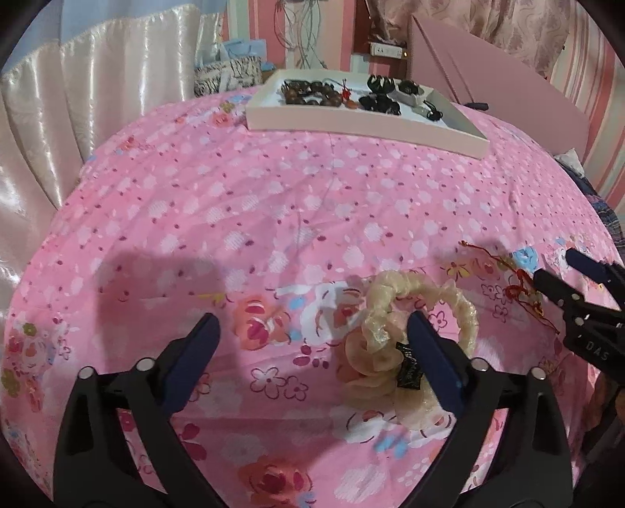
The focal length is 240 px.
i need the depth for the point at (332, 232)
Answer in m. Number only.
0.174
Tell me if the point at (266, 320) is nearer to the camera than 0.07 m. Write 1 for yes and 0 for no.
0
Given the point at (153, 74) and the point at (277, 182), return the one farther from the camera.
point at (153, 74)
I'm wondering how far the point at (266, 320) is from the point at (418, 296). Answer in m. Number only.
0.095
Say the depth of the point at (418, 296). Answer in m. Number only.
0.141
